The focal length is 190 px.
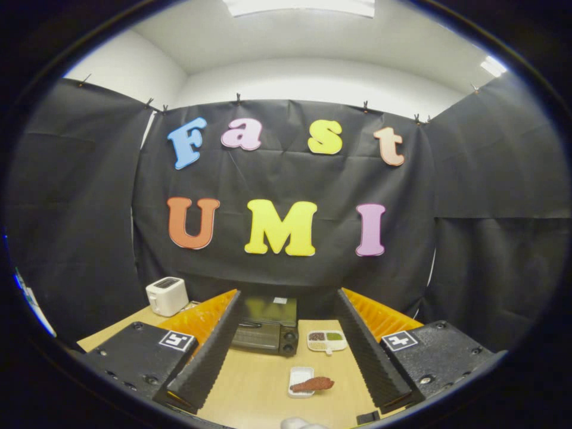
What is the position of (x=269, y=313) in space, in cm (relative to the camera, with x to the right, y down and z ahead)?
(-5.9, 37.9, 55.9)

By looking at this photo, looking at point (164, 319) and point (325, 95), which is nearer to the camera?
point (164, 319)

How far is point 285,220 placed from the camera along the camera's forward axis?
94.6 cm

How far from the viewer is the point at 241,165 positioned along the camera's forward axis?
3.201ft

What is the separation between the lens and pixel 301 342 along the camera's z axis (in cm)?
59.9

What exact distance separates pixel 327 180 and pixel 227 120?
0.743 m

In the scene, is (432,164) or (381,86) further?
(381,86)

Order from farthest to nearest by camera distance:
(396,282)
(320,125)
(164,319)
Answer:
(320,125)
(396,282)
(164,319)

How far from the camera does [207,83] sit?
43.12 inches

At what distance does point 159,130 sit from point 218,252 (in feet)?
3.416

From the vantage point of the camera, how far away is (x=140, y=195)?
36.19 inches

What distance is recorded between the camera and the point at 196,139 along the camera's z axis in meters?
0.992

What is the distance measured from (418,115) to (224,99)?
137.6 centimetres

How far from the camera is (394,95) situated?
980mm

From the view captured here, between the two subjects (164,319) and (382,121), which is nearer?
(164,319)

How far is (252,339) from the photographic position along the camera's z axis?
50.8cm

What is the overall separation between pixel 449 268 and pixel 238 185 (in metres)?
1.229

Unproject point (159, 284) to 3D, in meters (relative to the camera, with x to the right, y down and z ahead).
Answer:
(-0.615, 0.382, 0.713)

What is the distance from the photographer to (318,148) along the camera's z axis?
0.962 meters

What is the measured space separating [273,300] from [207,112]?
4.221 feet

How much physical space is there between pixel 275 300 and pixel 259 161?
0.769 metres

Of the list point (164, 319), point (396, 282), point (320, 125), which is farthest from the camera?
point (320, 125)

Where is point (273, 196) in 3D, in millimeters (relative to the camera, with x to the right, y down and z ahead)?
(-62, -105, 963)
